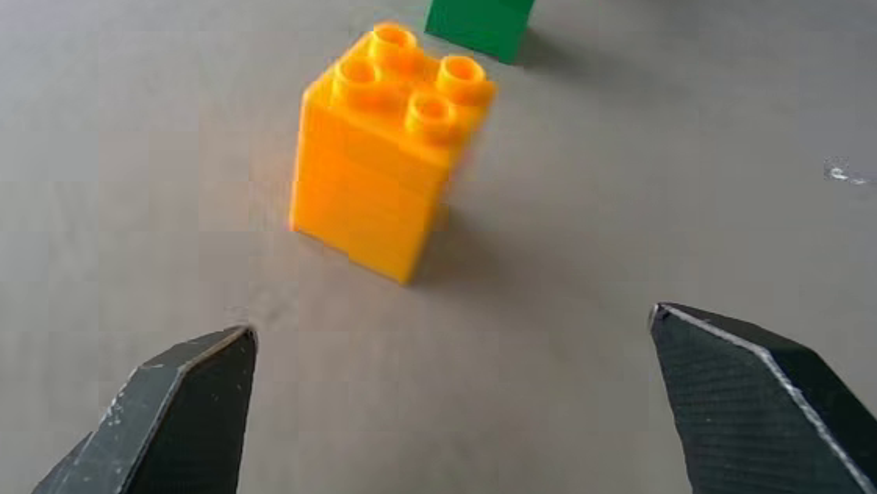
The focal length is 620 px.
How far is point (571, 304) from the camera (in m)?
0.145
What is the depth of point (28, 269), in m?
0.122
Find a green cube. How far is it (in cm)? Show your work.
Position in the image: (469, 17)
Edges: (431, 3), (521, 36)
Span in pixels = √((521 - 431)² + (36 - 3)²) = 96 px
True span ≈ 3.0 cm
Distance = focal length · true span / span in pixels = 620 · 3.0 / 96 = 19.4 cm
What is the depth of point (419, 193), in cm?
12.4
